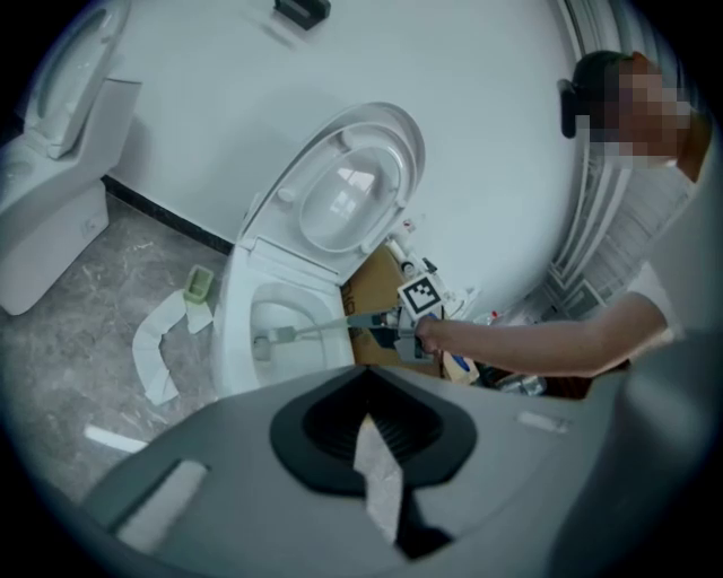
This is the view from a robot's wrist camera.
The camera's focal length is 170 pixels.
Depth reading at the bowl located at [237, 327]?
=> 289 mm
whether the spot at [372, 174] is farther from the viewer than the spot at [513, 318]
Reply YES or NO.
=> NO
ok so the spot at [246, 196] and the spot at [381, 165], which one is further away from the camera in this shot
=> The spot at [246, 196]
Give me the depth of the spot at [469, 159].
=> 694 mm
Say how far the bowl located at [237, 327] is from the spot at [469, 159].
=> 1177 mm
Can you tell if the spot at [294, 259] is closer to the camera than the spot at [490, 239]? Reply YES or NO.
=> YES
Please compute the straight-line distance between the spot at [490, 239] and the spot at [246, 196].
=> 1699 mm
